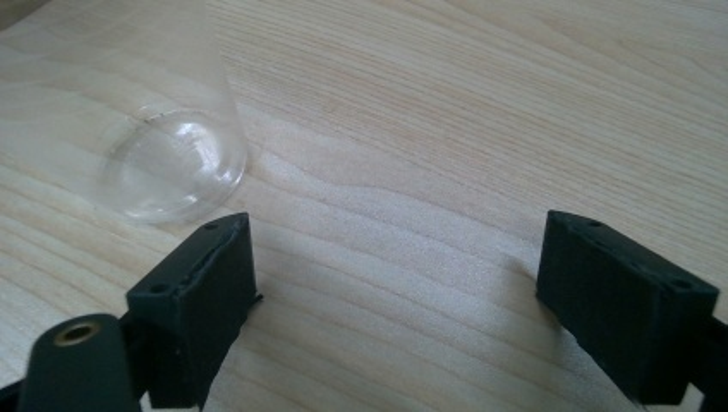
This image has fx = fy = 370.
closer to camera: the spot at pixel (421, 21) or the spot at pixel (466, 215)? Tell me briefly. the spot at pixel (466, 215)
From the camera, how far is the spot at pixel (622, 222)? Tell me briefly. It's about 11.4 cm away.
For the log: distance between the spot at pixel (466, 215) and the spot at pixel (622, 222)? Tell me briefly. I'd say 4.8 cm.
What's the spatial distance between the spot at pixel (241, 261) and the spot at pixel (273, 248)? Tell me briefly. Around 2.8 cm.
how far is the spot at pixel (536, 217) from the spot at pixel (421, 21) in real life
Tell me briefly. Just about 9.9 cm.
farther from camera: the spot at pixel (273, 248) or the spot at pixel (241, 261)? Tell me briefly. Looks like the spot at pixel (273, 248).
